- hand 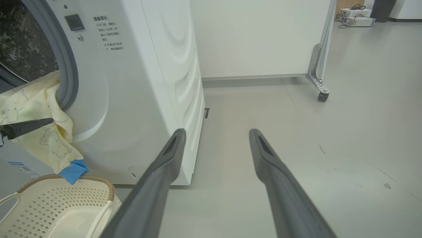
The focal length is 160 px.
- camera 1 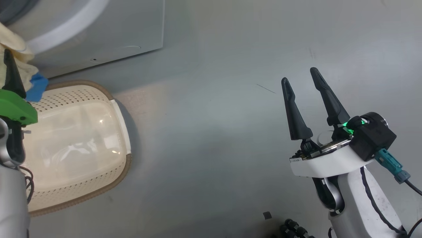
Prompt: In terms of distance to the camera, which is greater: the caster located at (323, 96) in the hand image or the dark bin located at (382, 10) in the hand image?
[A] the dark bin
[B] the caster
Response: A

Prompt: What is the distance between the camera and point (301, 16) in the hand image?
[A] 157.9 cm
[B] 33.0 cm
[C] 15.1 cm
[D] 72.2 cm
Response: D

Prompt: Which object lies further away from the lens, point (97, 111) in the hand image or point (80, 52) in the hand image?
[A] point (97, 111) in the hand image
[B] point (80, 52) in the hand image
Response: A

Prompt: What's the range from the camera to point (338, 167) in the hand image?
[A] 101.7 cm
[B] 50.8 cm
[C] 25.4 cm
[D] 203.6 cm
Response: B

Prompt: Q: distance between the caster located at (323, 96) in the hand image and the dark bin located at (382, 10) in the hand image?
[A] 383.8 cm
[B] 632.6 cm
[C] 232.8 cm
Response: A

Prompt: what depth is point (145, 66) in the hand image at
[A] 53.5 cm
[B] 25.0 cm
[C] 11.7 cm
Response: B

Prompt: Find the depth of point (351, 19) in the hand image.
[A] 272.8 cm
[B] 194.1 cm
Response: A

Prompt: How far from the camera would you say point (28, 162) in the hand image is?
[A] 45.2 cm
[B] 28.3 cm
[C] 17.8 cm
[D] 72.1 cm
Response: A

